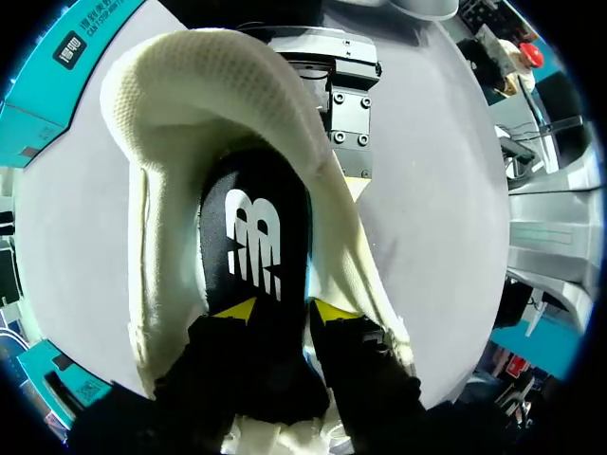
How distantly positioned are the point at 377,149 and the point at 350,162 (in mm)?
76

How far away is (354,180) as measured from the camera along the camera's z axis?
0.089 meters

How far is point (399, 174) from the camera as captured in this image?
0.145 m

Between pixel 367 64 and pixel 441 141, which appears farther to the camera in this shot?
pixel 441 141

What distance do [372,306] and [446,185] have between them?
0.152m

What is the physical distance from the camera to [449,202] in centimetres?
15.2

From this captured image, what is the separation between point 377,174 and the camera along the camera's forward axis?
143mm

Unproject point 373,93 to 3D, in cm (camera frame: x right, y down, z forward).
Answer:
(6.9, -11.9, 14.1)

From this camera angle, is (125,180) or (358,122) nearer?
(358,122)

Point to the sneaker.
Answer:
(190, 94)

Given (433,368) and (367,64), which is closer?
(367,64)

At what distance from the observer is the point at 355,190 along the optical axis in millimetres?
92

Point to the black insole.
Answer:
(253,237)

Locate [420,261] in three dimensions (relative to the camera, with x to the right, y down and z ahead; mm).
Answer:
(110, 30, 151)

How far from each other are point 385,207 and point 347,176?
7.4cm

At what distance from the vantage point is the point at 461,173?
15.3 cm

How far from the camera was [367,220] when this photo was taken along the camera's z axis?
144 millimetres

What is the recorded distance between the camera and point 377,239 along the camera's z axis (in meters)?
0.145

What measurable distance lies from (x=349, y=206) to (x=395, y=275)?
10.5cm
